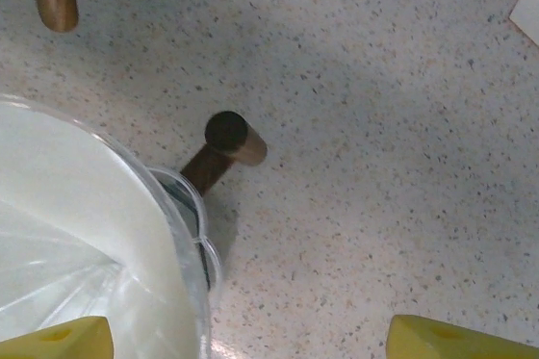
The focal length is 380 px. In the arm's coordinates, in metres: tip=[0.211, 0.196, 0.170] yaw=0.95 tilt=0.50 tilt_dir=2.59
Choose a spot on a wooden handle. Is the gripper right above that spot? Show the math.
Wooden handle: at (61, 3)
Spot straight below the gripper: (256, 257)
Offset right in the image ≈ -0.107 m
Offset up in the image ≈ 0.148 m
Image right, in the arm's axes = (cos(yaw), sin(yaw)) = (cos(0.95), sin(0.95)) = (0.582, 0.813)
Image up, in the arm's axes = (-sin(yaw), cos(yaw)) = (-0.813, 0.582)
Move = offset right * image right + offset up * image up = -0.107 * (0.582, 0.813) + 0.148 * (-0.813, 0.582) = (-0.183, -0.001) m
Goal = tip + move = (0.211, 0.196) + (-0.183, -0.001) = (0.028, 0.195) m
Length of the move = sqrt((-0.183)^2 + (-0.001)^2) = 0.183 m
Lined up (within 0.02 m)? 0.183 >= 0.02, so no
